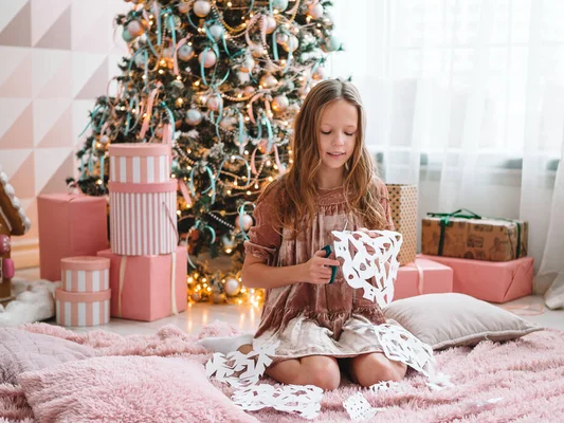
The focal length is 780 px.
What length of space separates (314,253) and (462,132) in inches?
75.3

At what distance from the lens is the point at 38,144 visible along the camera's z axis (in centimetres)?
424

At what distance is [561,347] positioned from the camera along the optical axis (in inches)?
98.1

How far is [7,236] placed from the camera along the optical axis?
319cm

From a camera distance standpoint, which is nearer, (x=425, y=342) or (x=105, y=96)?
(x=425, y=342)

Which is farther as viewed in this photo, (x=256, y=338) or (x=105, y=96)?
(x=105, y=96)

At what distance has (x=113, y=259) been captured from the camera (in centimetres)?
306

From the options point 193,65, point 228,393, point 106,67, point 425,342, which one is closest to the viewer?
point 228,393

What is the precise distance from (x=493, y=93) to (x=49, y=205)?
83.0 inches

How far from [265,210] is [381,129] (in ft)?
6.45

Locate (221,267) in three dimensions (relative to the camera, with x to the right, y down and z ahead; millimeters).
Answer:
(-298, 274, 3844)

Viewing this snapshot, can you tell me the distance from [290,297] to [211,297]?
1.18m

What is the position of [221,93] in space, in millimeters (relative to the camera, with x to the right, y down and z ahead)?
(-254, -496, 3275)

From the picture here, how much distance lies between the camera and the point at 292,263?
2.21 m

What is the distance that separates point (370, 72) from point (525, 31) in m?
0.83

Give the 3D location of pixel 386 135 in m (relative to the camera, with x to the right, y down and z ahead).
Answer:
(0.54, -0.39, 4.03)

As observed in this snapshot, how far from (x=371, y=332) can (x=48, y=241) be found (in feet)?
5.95

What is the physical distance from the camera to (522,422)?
1.79 metres

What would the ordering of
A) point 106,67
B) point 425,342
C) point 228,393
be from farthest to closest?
point 106,67, point 425,342, point 228,393

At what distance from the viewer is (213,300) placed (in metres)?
3.33

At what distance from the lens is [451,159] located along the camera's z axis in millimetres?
3835

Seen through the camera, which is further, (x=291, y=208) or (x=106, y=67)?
(x=106, y=67)

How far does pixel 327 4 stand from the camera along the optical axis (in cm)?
343
